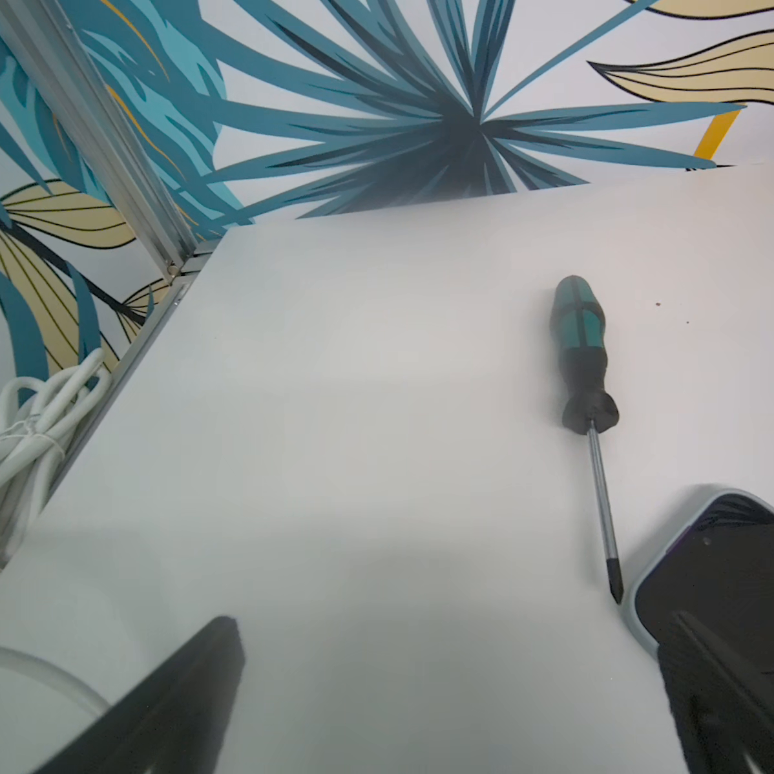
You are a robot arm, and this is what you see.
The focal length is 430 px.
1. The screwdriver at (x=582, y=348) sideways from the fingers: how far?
2.7 in right
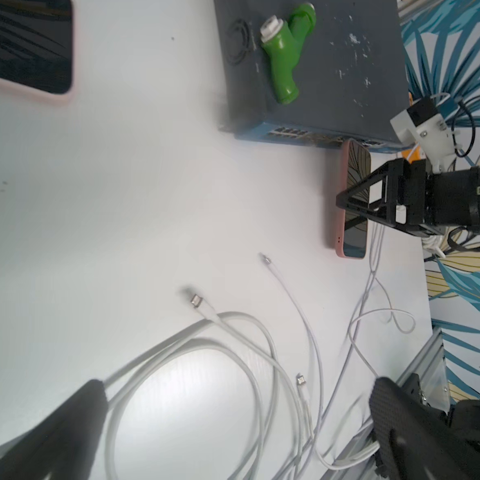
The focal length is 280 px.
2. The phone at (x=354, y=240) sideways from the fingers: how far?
6.4 in right
